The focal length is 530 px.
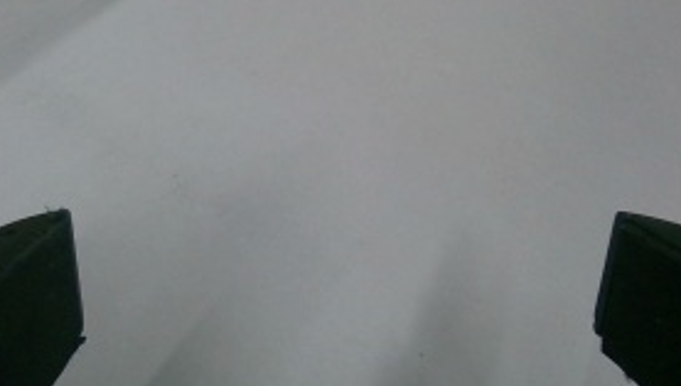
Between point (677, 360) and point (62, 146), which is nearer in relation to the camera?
point (677, 360)

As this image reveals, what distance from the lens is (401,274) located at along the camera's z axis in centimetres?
14.5

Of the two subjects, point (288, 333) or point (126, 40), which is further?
point (126, 40)

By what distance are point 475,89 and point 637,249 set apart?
13.4 cm

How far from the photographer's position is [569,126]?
0.650ft

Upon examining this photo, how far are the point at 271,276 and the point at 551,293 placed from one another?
3.03 inches

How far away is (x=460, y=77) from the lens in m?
0.203

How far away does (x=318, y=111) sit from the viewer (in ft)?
0.577

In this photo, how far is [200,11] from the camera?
19.6cm

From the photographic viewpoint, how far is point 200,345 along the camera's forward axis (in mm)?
121

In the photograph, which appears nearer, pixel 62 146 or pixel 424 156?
pixel 62 146

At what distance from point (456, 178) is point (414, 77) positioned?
1.85 inches

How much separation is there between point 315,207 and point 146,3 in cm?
10.8

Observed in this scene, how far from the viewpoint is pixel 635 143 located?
0.200 meters

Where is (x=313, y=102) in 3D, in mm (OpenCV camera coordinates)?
(-9, -30, 179)

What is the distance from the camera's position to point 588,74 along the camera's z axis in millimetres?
220

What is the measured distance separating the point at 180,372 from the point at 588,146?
0.154 meters

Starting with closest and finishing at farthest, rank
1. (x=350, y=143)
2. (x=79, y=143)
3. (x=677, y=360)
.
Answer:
(x=677, y=360), (x=79, y=143), (x=350, y=143)

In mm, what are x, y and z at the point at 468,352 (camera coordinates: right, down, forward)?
(31, 40, 135)

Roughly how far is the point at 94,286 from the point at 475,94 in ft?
0.472

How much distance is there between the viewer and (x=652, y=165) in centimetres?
19.4

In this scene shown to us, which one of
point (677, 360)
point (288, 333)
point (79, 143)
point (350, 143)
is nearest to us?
point (677, 360)

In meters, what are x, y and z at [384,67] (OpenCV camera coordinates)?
(0.016, -0.046, 0.197)
